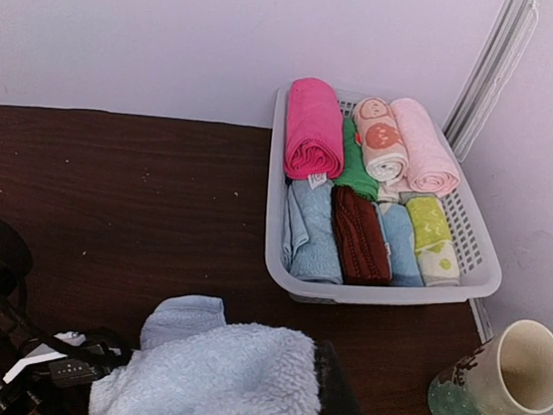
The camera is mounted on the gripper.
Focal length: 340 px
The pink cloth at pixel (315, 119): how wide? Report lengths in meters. Around 0.069m.
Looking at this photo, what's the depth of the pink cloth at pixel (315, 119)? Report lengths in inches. Around 16.2in.
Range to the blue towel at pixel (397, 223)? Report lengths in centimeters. Around 40.7cm.
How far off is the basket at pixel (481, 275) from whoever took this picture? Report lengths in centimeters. Around 34.1cm.
